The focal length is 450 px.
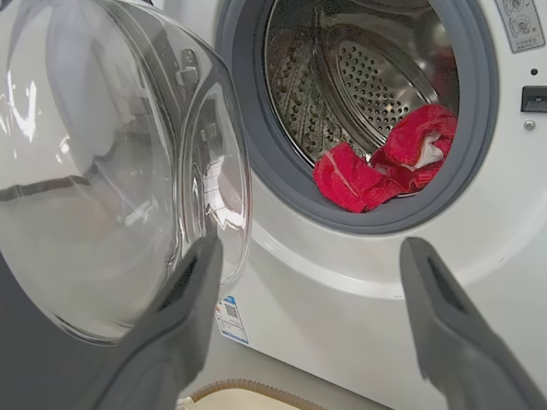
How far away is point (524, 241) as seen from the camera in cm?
38.6

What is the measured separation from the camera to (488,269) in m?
0.419

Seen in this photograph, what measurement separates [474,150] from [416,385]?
313 mm

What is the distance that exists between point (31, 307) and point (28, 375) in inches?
1.47

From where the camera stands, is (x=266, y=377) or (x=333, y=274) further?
(x=266, y=377)

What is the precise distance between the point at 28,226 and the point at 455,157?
34.1 cm

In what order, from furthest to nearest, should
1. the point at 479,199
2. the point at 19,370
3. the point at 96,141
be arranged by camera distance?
the point at 479,199
the point at 96,141
the point at 19,370

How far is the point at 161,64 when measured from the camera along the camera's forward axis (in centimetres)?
35.5

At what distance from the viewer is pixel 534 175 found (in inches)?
14.56

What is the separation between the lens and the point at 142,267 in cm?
34.1

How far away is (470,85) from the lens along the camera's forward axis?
0.359 metres

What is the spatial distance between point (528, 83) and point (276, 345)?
521 mm

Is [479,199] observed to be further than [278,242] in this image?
No

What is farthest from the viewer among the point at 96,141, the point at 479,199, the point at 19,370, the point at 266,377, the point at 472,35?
the point at 266,377

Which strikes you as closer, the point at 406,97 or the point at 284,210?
the point at 284,210

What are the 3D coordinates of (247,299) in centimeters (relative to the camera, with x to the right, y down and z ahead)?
(-4.2, 14.4, 69.9)

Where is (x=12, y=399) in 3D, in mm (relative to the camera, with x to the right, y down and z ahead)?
(-142, 105, 252)

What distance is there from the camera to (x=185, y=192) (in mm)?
378

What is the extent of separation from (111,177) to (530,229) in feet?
1.132

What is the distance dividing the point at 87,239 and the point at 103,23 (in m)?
0.151

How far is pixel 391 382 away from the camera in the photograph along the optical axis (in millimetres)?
580

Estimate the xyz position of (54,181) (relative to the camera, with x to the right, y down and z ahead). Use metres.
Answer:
(-0.135, -0.015, 0.280)

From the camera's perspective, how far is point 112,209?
0.318 meters
